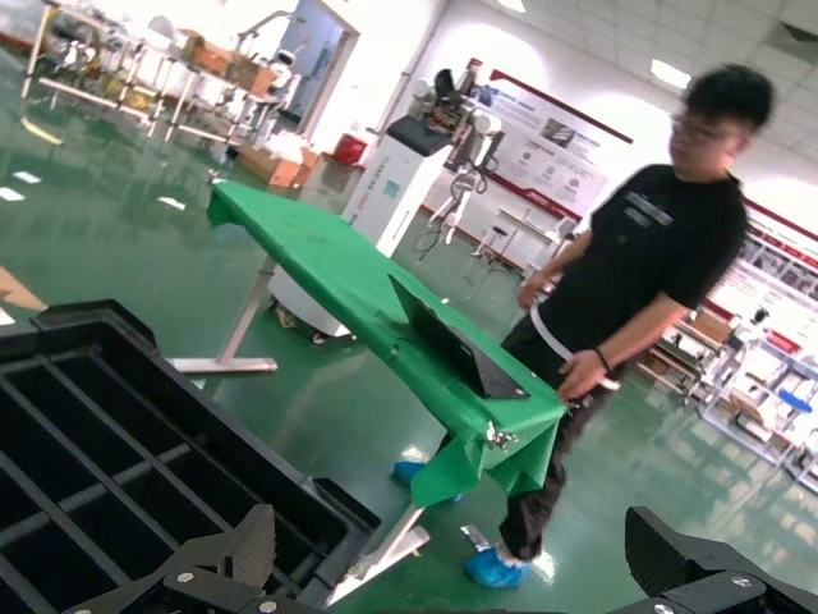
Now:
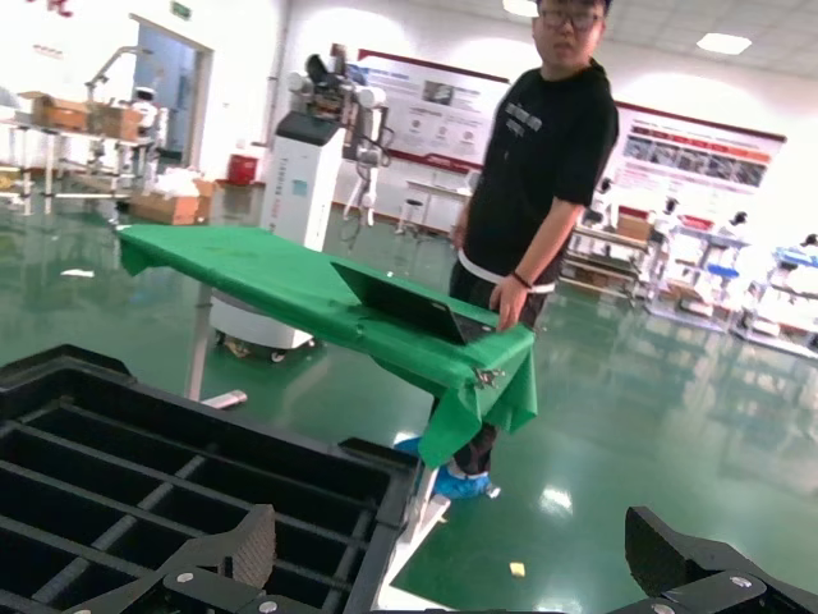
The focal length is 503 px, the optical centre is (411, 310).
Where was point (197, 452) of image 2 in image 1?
[186, 440]
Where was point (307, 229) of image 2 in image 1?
[384, 231]
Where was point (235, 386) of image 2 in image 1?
[270, 354]
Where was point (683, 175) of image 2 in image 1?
[783, 289]
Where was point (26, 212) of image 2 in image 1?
[149, 134]
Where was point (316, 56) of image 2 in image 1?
[447, 71]
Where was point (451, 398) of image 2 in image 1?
[457, 447]
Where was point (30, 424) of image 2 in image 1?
[56, 363]
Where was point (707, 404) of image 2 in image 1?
[731, 532]
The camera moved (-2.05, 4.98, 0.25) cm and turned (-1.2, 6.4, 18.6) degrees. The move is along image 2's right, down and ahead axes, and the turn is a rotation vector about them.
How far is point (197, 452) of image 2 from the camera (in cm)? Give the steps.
Same point in image 1: (186, 440)
Lens distortion: small
Corrected for the turn = (186, 440) rotated by (1.2, -6.4, -18.6) degrees = (173, 513)
Disparity in y = 513 - 452 = 61 px
Pixels from centre = 513 - 310 = 203 px
Depth = (focal length * move down - pixels from centre * move ahead) / disparity = (503 * 4.98 - 203 * 0.25) / 61 = (2504.94 - 50.75) / 61 = 2454.19 / 61 = 40.2 cm
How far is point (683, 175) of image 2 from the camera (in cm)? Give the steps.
Same point in image 1: (783, 289)
Lens distortion: small
Corrected for the turn = (783, 289) rotated by (1.2, -6.4, -18.6) degrees = (679, 179)
Disparity in x = 679 - 683 = -4 px, too small to triangulate
Depth ≈ 622.5 cm
